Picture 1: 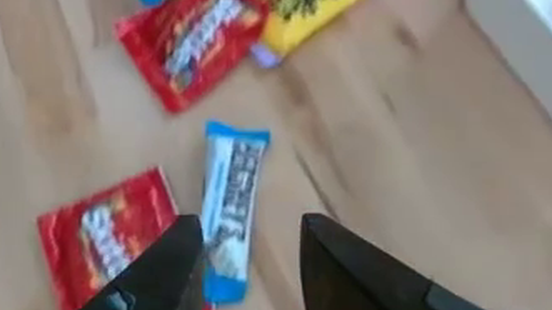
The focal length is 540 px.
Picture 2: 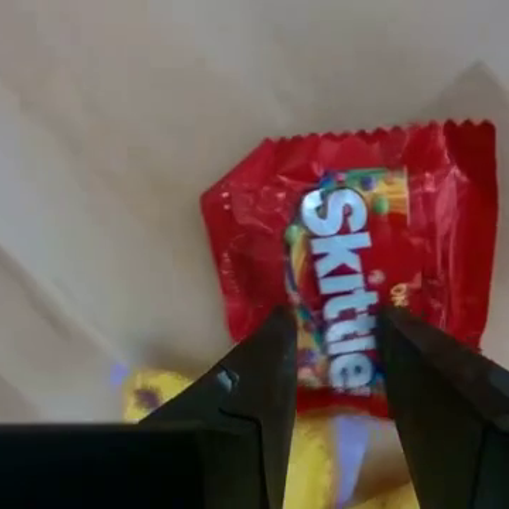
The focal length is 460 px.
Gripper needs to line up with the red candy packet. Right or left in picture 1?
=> left
